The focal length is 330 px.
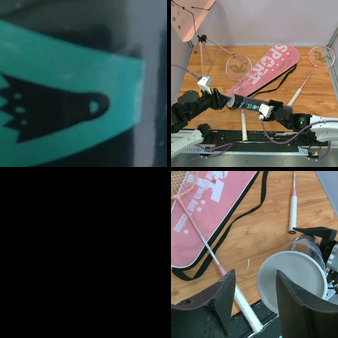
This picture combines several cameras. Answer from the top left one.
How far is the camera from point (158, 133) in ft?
0.186

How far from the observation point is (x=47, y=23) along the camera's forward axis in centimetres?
4.4

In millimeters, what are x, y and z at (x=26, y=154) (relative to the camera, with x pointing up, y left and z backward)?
(-12, 9, -54)

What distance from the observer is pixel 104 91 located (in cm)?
4.9

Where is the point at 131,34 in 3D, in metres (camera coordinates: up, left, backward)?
(0.007, -0.007, -0.046)

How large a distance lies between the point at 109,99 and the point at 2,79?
0.053 ft

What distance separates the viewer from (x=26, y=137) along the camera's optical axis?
52 millimetres

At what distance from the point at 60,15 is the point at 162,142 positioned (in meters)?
0.030

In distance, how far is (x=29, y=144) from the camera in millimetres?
53

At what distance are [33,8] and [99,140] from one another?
2.3cm

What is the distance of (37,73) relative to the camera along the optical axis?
0.047m

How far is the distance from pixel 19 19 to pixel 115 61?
1.5 cm

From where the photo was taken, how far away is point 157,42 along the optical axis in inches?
1.87

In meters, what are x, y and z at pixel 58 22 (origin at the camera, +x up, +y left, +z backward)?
(0.008, 0.003, -0.044)

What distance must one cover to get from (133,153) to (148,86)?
1.3 cm

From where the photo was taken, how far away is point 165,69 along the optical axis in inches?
1.98

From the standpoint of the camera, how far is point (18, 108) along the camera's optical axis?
5.0cm
